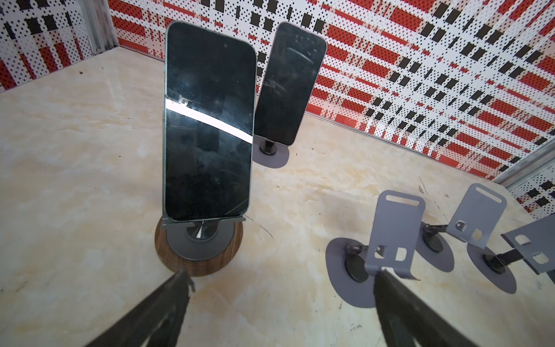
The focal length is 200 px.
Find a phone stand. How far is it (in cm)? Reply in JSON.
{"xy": [355, 262], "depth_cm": 26.0}
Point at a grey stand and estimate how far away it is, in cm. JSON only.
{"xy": [274, 159], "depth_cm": 35.4}
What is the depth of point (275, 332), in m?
0.190
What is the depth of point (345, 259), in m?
0.260
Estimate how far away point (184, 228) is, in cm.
21.6
